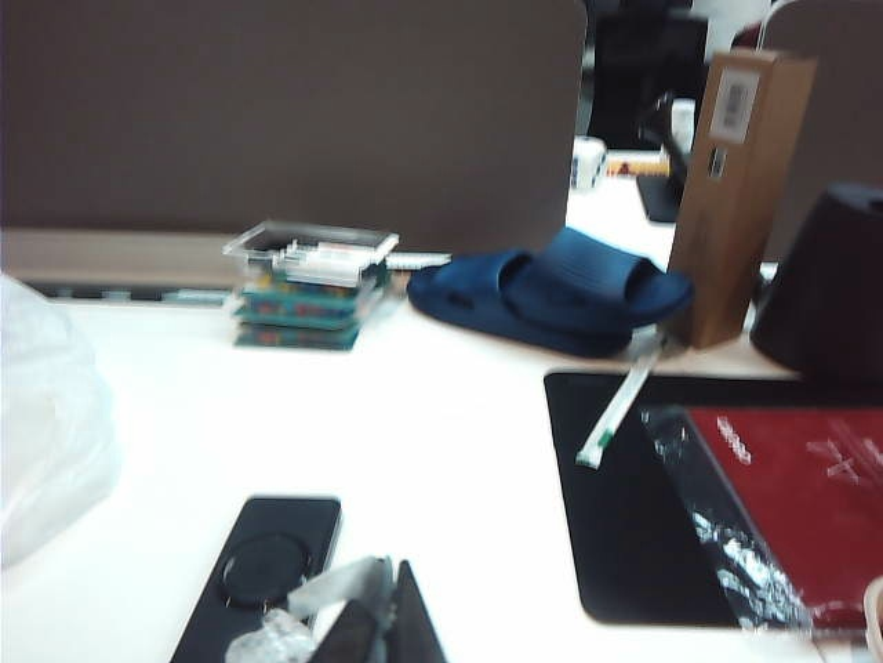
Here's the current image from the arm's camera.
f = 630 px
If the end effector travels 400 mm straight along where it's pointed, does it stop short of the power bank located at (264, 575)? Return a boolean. False
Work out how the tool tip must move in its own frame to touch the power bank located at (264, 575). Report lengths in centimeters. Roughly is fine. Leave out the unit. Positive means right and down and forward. [-11, 25, 19]
